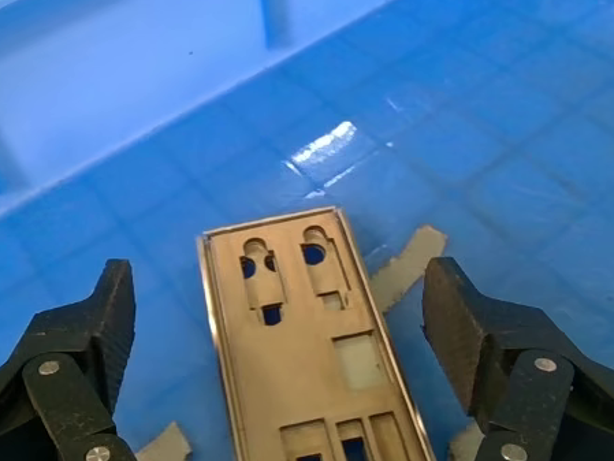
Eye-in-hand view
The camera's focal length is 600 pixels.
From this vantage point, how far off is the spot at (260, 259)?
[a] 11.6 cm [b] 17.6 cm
[b]
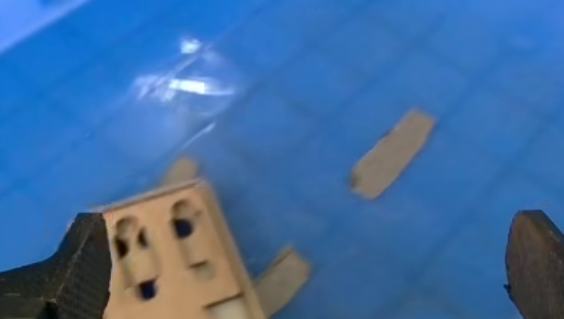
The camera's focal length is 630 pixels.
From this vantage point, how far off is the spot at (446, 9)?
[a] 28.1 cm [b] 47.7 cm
[a]
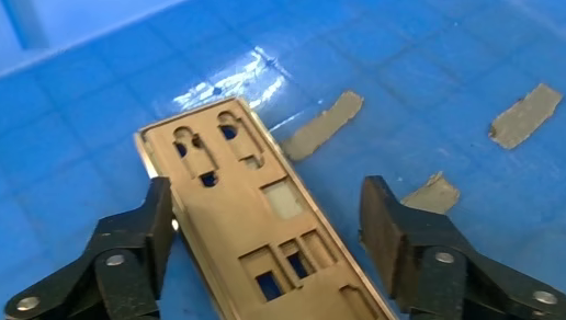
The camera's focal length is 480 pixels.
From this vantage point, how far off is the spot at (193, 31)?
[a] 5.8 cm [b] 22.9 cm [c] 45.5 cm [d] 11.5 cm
[b]
